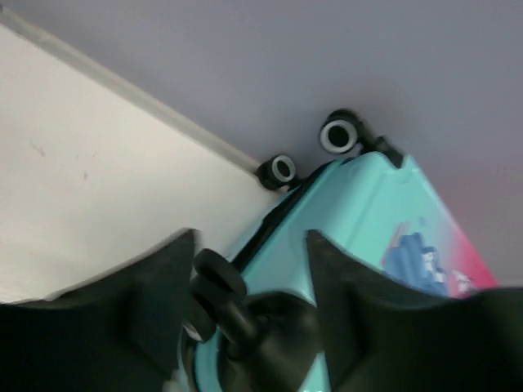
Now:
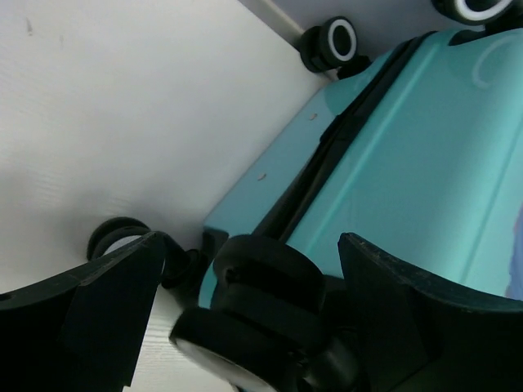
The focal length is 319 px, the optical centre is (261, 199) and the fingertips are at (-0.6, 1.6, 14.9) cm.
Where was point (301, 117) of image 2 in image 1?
[260, 217]
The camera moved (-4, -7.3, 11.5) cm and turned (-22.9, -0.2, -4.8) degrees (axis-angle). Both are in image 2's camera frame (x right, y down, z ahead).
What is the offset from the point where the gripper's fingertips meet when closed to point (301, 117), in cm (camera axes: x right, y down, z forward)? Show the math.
Same point in image 1: (260, 217)
Lens distortion: small
Corrected for the turn = (260, 217) rotated by (22.9, 0.2, 4.8) degrees = (265, 85)
Parallax in x = 265 - 301 = -36 px
Pixels from centre = 265 - 261 = 4 px
Depth = (focal length * move right - pixels from centre * move ahead) / parallax = (319 * (-4) - 4 * 11.5) / (-36) = (-1276 - 46) / (-36) = -1322 / (-36) = 36.7 cm
Right of the camera = (x - centre x) * depth / focal length = (301 - 261) * 36.7 / 319 = 4.6 cm
Down from the camera = (y - centre y) * depth / focal length = (117 - 199) * 36.7 / 319 = -9.4 cm
From the fingertips = (right, down, depth) - fingertips = (4.6, -9.4, 36.7) - (-0.6, 1.6, 14.9) = (5.2, -11.0, 21.8) cm
Between the fingers? no
